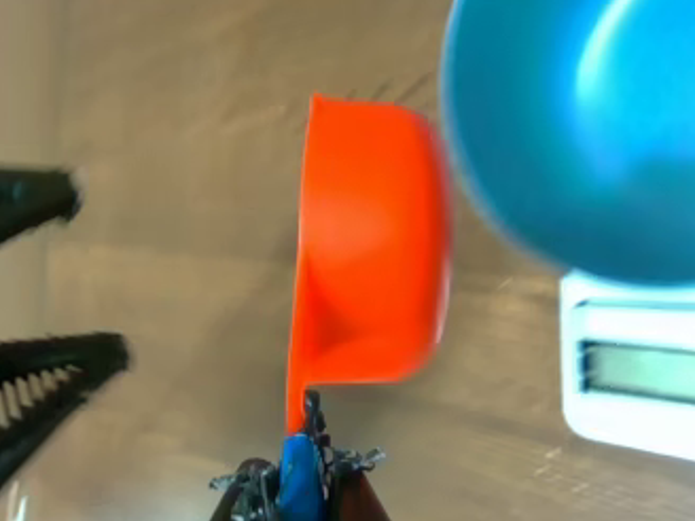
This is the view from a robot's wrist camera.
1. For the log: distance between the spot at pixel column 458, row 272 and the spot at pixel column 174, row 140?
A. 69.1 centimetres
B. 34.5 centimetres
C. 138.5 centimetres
B
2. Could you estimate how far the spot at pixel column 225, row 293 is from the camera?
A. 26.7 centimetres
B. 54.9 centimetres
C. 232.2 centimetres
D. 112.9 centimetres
B
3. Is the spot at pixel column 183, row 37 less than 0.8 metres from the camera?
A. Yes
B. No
A
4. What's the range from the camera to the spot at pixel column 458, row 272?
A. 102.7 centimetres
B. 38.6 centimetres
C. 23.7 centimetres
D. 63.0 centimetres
B
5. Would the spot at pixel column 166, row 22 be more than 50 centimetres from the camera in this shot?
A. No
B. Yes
B
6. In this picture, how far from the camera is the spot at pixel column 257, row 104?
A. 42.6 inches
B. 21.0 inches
B
